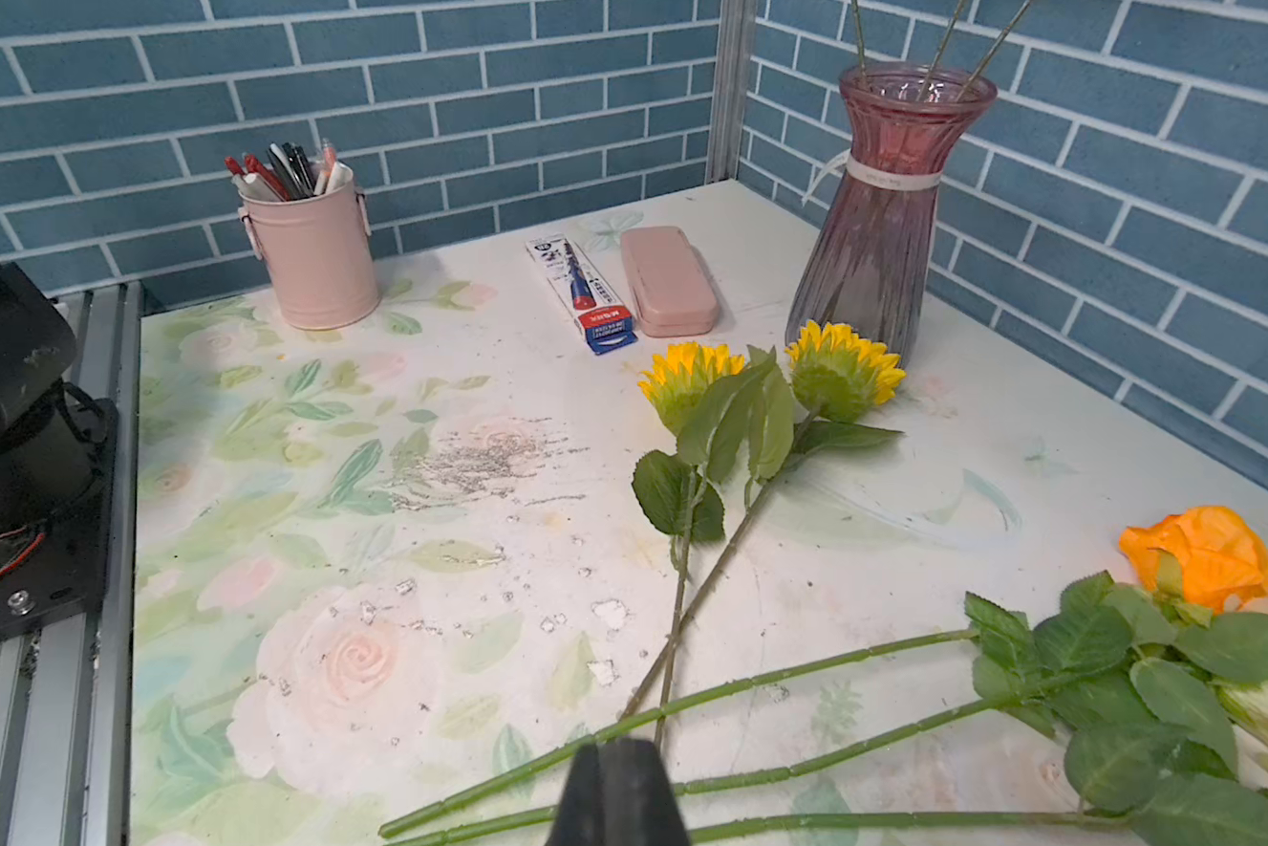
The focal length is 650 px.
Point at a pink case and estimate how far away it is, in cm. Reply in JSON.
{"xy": [671, 292], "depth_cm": 60.1}
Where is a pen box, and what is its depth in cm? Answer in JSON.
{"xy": [594, 309], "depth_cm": 60.1}
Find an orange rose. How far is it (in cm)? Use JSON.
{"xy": [1218, 552], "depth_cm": 35.7}
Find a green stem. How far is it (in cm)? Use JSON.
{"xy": [454, 802], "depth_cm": 30.2}
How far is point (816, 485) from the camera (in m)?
0.464
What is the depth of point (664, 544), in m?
0.423
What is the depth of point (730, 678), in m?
0.355
